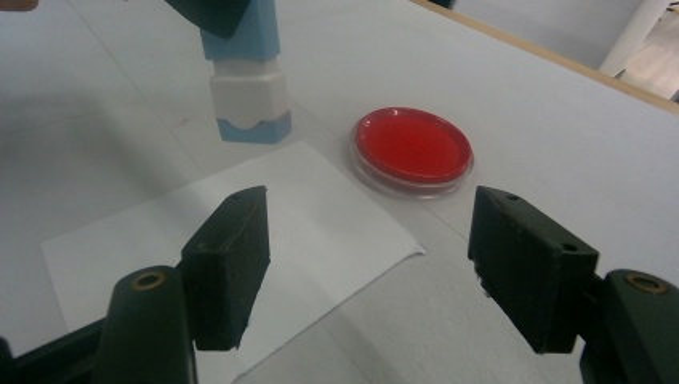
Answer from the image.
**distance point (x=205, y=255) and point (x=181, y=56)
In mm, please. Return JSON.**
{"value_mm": 292}

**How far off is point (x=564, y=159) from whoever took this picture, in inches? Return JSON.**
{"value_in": 9.9}

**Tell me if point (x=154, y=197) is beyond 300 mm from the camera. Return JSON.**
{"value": false}

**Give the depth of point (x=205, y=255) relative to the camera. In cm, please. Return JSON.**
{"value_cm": 6.4}

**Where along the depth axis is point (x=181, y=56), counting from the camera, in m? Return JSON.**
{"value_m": 0.301}

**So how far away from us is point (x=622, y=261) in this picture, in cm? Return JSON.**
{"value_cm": 18.9}

